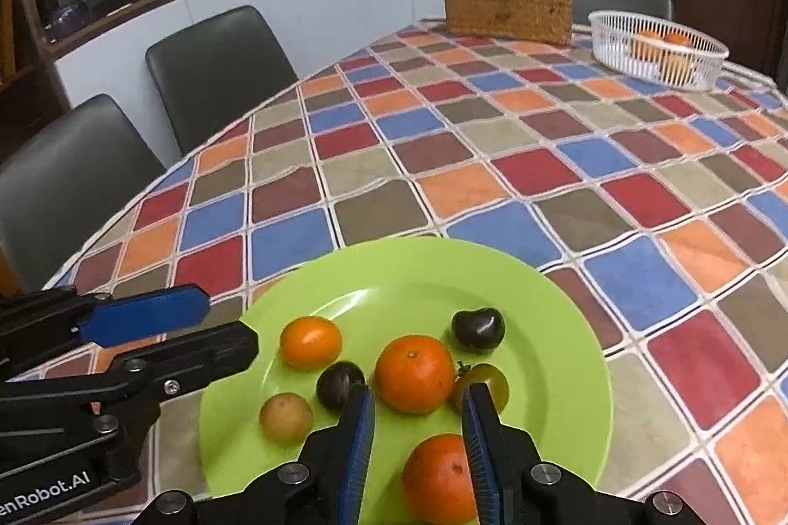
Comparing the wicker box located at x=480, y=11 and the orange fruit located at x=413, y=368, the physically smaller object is the orange fruit.
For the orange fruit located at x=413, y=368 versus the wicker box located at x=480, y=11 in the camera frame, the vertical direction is down.
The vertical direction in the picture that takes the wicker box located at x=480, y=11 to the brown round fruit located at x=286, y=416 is down.
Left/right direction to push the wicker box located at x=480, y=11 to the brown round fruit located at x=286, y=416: left.
